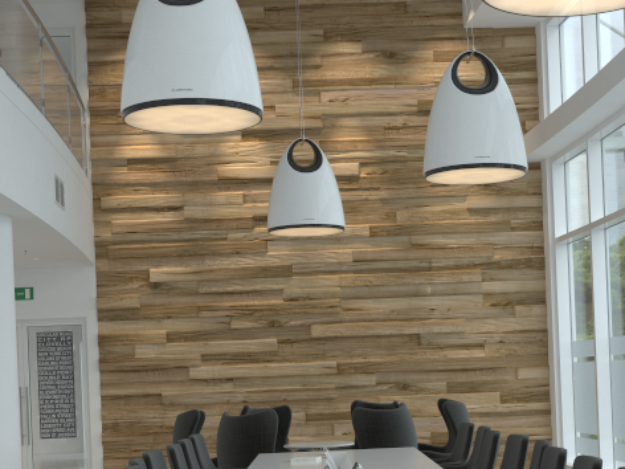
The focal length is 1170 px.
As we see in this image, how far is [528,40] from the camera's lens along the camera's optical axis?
53.7 feet

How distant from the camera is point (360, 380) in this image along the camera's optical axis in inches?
628

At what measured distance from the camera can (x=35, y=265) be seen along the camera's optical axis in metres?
16.1

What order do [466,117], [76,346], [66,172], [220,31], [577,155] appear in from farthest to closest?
[76,346], [577,155], [66,172], [466,117], [220,31]

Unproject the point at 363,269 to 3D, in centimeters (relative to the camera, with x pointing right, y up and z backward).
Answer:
(70, -48, -1613)

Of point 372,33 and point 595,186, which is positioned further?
point 372,33

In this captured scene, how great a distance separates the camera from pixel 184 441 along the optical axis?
9890 millimetres

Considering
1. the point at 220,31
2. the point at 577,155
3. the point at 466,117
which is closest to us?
the point at 220,31

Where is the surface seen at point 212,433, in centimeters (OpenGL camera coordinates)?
(-137, -272, -1596)

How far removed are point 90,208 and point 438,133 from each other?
7574 mm

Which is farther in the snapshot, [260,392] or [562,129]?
[260,392]

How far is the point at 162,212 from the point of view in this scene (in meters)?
16.3

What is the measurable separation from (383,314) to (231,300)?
209 cm

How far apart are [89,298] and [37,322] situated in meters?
0.80

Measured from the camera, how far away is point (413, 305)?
632 inches

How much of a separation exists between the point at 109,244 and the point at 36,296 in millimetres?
1211

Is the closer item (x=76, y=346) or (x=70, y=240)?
(x=70, y=240)

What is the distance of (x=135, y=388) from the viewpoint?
52.7 feet

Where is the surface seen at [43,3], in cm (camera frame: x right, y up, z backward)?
(-364, 310, -1677)

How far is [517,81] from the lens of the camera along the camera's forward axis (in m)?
16.3

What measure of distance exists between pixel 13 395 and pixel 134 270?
521 centimetres

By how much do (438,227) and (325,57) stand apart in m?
2.80

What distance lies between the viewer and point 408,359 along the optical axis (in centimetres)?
1592
